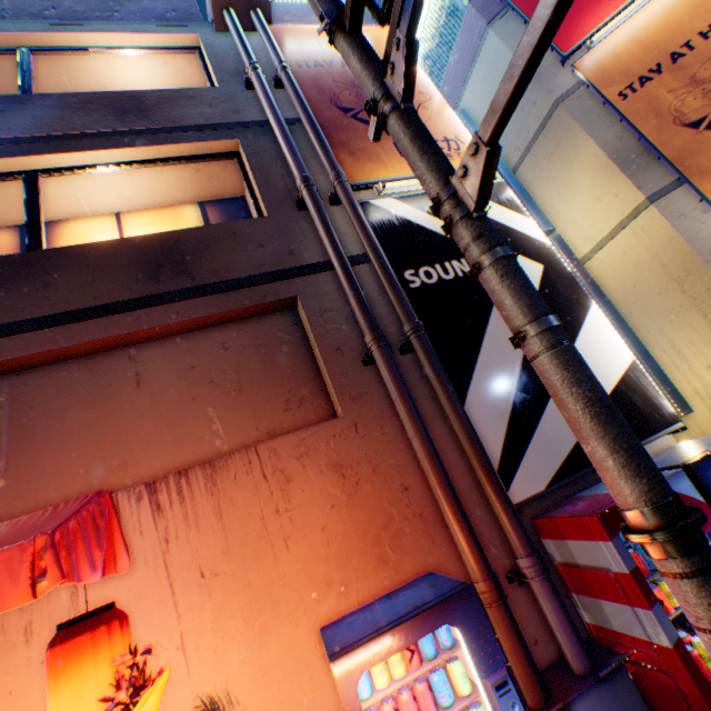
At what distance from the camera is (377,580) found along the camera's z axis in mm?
3256

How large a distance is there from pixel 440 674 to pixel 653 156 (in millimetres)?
8785

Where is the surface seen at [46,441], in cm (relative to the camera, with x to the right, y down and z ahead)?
(-309, 86, 355)

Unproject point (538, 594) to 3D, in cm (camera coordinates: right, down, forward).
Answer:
(162, 212, 314)

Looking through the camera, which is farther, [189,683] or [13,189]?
[13,189]

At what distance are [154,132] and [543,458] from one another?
684cm

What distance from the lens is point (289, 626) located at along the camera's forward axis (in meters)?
3.01

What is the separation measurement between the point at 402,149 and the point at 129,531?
3735 mm

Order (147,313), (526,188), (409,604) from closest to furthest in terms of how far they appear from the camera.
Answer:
(409,604), (147,313), (526,188)

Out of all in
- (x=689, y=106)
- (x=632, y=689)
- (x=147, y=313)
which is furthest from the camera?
(x=689, y=106)

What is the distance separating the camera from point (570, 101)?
24.6 feet

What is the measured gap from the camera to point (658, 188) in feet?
21.4

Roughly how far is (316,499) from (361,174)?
14.9 feet

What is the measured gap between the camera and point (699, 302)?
20.6ft

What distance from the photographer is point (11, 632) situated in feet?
8.89

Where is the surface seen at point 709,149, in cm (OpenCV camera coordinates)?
(602, -351, 605)

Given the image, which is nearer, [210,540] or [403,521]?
[210,540]

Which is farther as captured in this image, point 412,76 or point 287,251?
point 287,251

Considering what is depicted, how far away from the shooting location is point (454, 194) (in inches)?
77.4

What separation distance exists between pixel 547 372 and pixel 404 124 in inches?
67.1

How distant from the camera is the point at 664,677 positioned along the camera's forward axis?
272cm

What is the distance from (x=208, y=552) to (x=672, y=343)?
27.8 feet

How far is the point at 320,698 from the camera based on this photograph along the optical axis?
284 centimetres
